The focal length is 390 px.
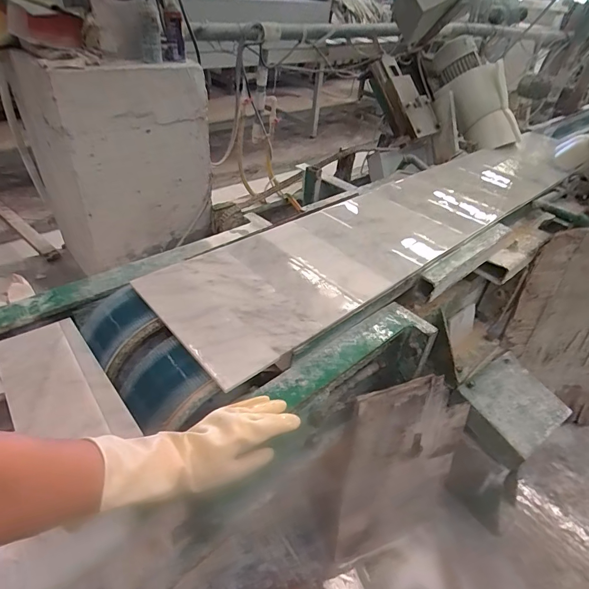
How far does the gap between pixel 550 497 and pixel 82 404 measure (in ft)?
4.37

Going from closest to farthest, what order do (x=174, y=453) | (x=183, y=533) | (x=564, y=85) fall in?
(x=174, y=453)
(x=183, y=533)
(x=564, y=85)

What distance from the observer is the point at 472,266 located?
0.87 metres

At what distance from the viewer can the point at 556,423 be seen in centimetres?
100.2

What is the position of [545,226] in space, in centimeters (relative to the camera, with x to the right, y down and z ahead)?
(69.2, -18.8, 107.3)

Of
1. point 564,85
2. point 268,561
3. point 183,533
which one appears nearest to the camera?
point 183,533

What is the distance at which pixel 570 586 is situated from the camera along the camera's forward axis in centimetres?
100.7

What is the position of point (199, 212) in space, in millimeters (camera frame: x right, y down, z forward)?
(-417, -361, 1713)

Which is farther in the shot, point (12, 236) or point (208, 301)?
point (12, 236)

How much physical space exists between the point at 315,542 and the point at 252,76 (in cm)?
205.8

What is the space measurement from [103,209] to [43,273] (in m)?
0.60

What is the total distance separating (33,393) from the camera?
22.98 inches

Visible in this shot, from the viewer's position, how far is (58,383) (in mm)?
593

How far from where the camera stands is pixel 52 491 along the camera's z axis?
11.82 inches

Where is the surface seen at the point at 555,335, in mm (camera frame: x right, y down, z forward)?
(779, 124, 1163)

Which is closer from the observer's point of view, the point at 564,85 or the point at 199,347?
the point at 199,347

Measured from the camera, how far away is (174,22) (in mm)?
1163

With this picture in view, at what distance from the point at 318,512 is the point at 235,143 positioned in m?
1.97

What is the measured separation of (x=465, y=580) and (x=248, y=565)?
1.840ft

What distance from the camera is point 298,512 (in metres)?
1.09

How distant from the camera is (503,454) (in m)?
0.95

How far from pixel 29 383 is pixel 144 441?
0.30m

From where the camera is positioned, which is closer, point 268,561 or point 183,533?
point 183,533
